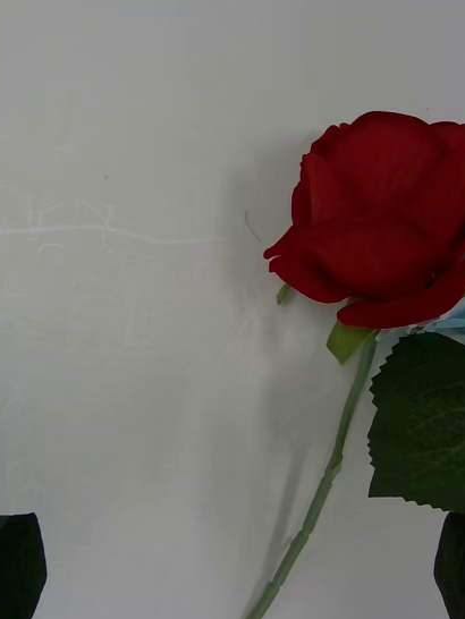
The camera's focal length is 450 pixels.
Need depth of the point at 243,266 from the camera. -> Estimated at 20.4 cm.
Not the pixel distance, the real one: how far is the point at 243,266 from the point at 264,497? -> I'd say 11.3 cm.
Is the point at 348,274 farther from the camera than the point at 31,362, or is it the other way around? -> Looks like the point at 31,362.
